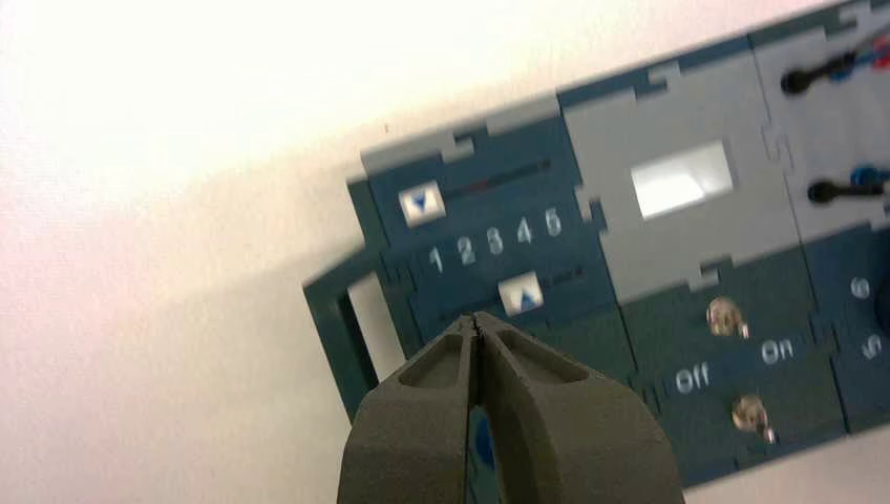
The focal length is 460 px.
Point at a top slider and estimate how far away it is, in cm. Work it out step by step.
Position in the image: (422, 204)
Edges: (402, 210), (441, 197)
Size in pixels = sqrt((441 - 402)**2 + (210 - 197)**2) = 41 px
Real size ~ 2.0 cm
Distance = focal length * real size / size in pixels = 460 * 2.0 / 41 = 22.4 cm
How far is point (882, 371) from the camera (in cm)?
23.8
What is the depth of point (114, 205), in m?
0.302
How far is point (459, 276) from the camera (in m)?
0.226
